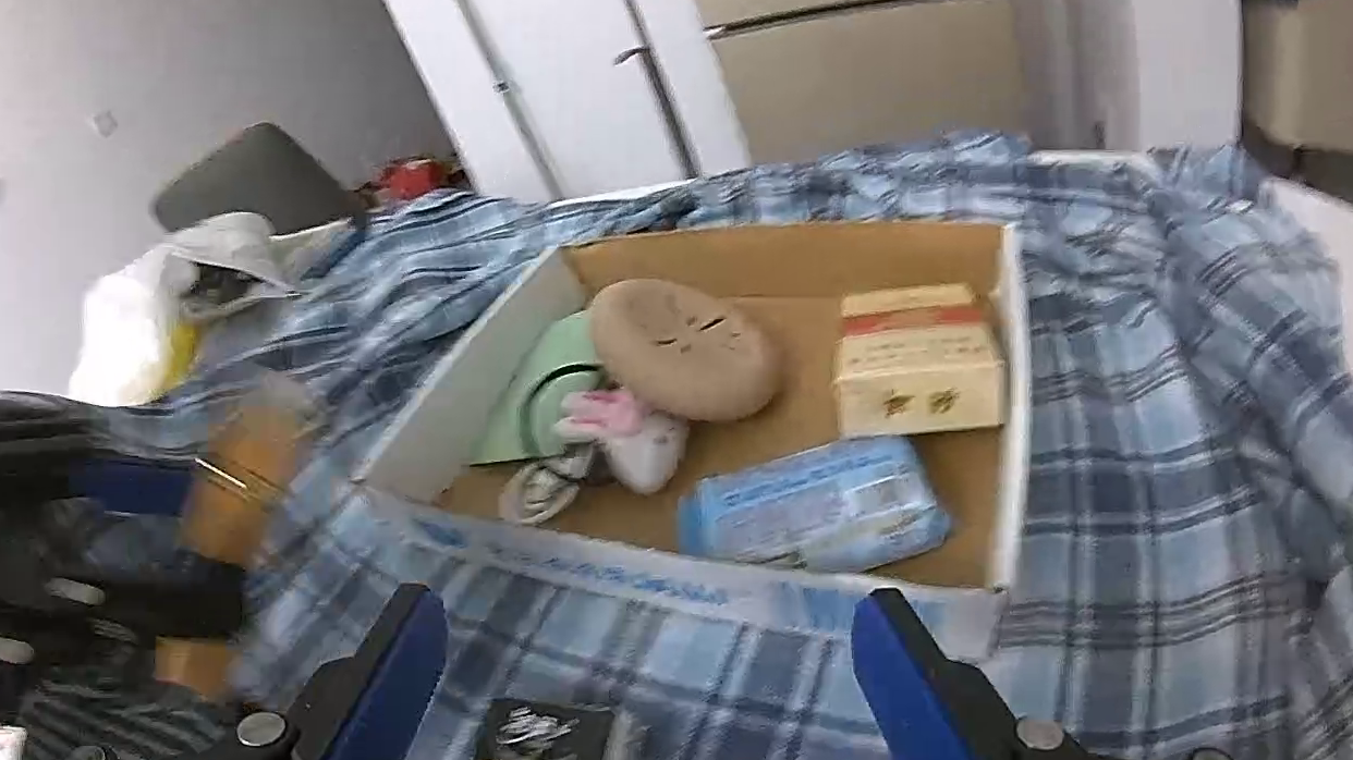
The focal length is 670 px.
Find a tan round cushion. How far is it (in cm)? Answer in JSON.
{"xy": [689, 353], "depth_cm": 25.7}
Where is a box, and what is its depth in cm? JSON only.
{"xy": [792, 279], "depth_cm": 31.6}
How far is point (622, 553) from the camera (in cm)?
19.5
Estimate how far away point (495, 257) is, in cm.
48.5
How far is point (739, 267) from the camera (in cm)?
32.5
